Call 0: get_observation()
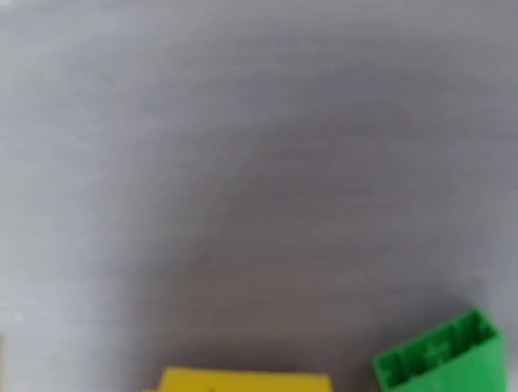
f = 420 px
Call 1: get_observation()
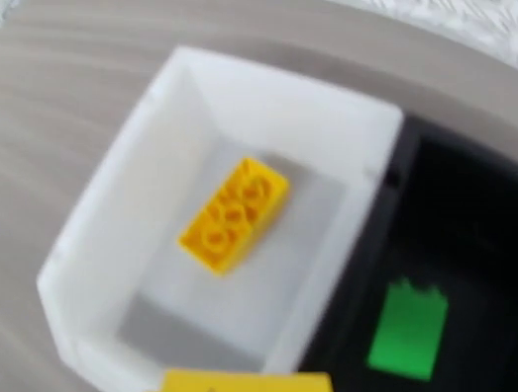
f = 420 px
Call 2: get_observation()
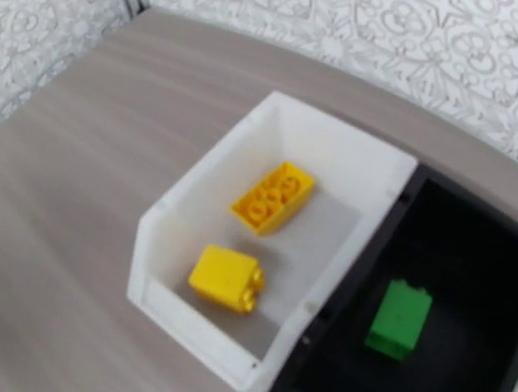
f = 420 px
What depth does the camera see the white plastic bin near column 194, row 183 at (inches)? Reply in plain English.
The white plastic bin near column 194, row 183 sits about 10.6 inches away.
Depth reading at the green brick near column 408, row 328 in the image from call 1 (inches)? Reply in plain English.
The green brick near column 408, row 328 in the image from call 1 sits about 7.0 inches away.
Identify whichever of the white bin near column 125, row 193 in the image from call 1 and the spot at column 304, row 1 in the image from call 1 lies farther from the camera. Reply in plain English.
The more distant is the spot at column 304, row 1 in the image from call 1.
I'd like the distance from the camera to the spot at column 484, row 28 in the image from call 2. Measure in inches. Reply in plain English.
Roughly 12.2 inches from the viewpoint.
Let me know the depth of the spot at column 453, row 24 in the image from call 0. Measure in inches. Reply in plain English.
Looks like 3.0 inches.
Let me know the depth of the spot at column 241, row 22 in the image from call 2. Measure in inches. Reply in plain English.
About 20.8 inches from the camera.
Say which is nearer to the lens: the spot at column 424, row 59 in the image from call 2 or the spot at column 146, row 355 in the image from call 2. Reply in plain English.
The spot at column 146, row 355 in the image from call 2.
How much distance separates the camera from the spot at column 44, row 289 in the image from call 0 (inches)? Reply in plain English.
That's 3.5 inches.
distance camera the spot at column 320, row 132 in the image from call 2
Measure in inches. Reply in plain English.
11.7 inches from the camera.
